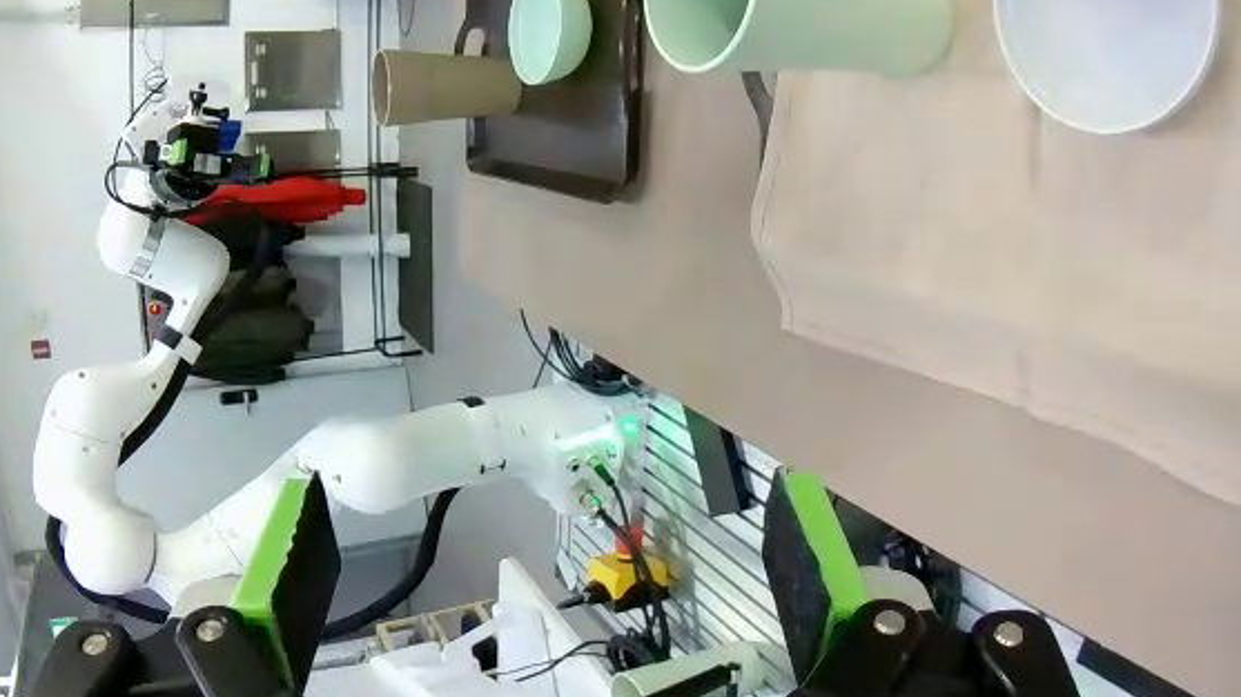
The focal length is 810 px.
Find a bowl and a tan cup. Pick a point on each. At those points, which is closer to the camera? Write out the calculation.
Bowl: pixel (551, 16), depth ≈ 73.7 cm
Tan cup: pixel (422, 87), depth ≈ 84.6 cm
Compare the depths: 73.7 < 84.6
Closer: bowl
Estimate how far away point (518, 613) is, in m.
1.247
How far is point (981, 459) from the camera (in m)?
0.405
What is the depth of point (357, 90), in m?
4.697
